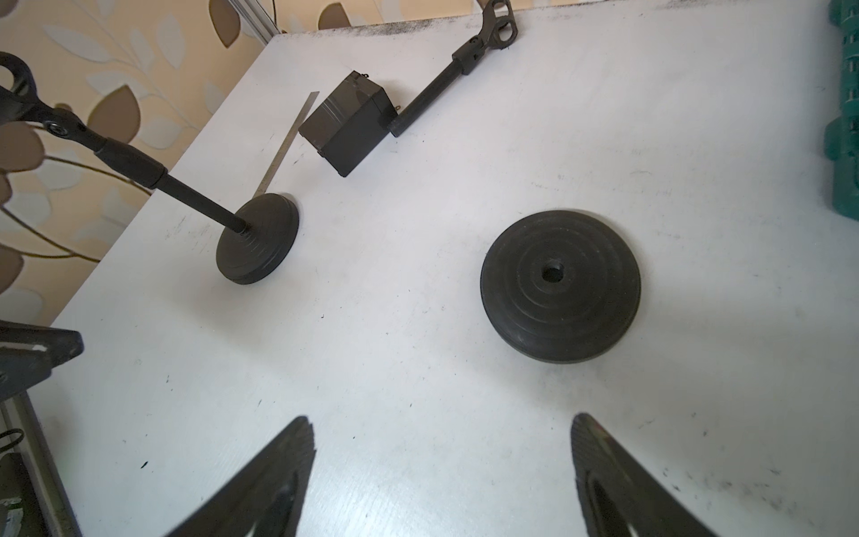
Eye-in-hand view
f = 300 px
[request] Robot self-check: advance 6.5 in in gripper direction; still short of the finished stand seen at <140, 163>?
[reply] yes
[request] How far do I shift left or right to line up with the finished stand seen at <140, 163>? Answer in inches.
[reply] 10.6 in to the left
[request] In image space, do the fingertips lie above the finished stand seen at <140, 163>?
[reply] no
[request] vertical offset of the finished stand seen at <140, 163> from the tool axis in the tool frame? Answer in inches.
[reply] 1.7 in up
